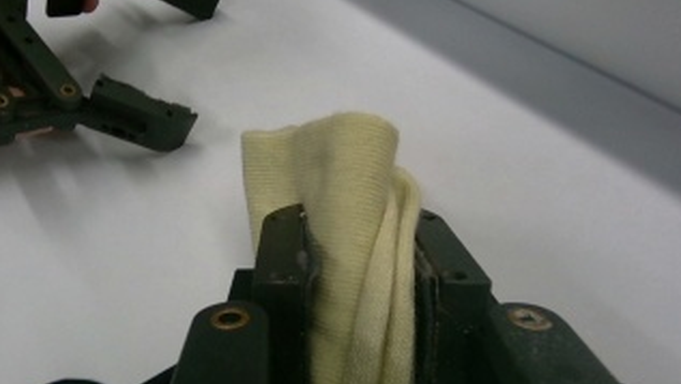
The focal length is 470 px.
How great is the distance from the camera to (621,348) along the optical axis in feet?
0.422

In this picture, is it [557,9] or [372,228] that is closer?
[372,228]

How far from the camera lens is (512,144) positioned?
0.171 meters

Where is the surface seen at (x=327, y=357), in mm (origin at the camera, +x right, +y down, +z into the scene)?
(-2, 29, 80)

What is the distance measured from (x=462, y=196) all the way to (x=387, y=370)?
0.096m

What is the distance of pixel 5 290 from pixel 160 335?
0.075m

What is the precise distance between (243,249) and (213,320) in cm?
10.1

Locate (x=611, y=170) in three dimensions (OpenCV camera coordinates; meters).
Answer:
(0.088, -0.007, 0.158)

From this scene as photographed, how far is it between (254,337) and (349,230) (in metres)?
0.031

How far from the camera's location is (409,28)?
0.214m

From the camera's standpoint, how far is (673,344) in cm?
12.7

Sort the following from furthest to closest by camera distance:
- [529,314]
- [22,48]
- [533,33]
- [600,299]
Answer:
[533,33]
[22,48]
[600,299]
[529,314]

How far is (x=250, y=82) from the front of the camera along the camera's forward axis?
21.4cm

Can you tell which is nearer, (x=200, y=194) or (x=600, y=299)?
(x=600, y=299)

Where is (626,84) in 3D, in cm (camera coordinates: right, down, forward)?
(10.0, -3.8, 17.3)

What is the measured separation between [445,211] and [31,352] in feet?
0.511

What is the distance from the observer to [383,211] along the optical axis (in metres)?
0.091

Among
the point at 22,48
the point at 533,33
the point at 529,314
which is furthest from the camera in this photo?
the point at 533,33

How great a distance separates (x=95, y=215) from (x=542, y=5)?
0.191 metres

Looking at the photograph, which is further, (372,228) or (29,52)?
(29,52)

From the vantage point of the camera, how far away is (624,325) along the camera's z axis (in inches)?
5.19

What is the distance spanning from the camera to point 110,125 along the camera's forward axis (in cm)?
17.4

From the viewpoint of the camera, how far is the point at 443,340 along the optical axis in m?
0.076
